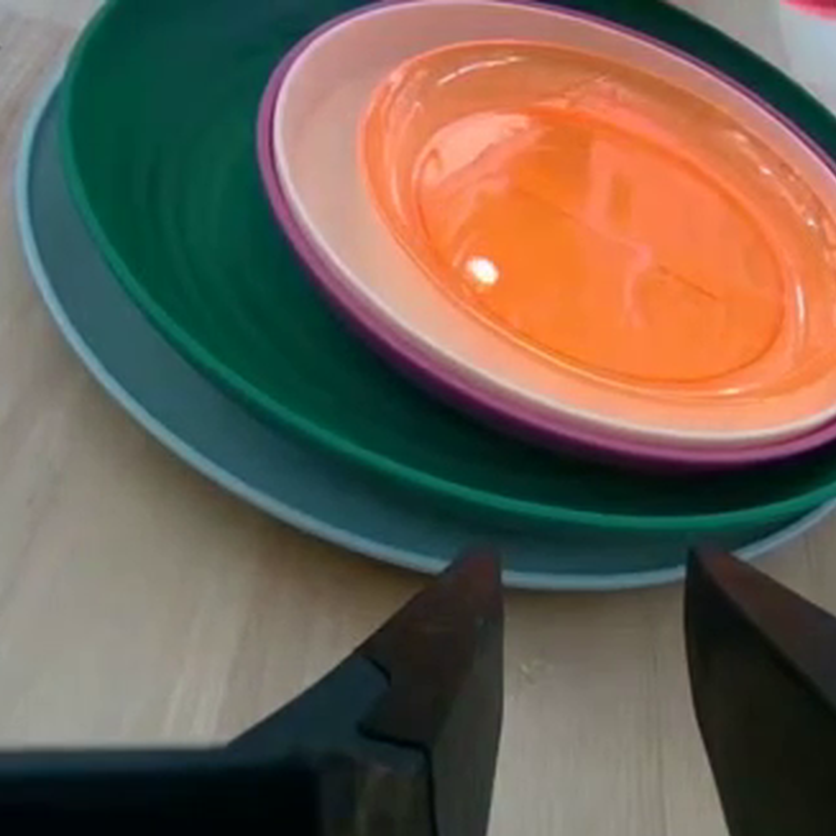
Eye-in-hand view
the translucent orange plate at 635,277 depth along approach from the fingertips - 5.5 in
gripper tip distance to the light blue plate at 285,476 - 3.3 in
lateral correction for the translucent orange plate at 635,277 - Right
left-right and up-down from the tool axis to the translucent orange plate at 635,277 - Right: 0.9 in, up: 0.9 in
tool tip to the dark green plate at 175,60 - 8.0 in
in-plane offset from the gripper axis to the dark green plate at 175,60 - Left: 4.1 in, up: 3.1 in
